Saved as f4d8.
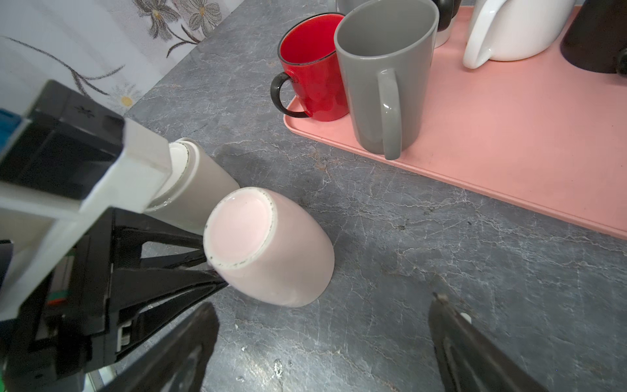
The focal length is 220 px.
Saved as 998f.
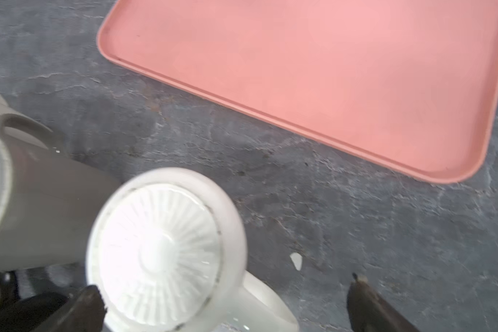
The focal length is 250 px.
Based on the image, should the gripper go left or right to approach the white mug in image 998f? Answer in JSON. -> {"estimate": "left"}
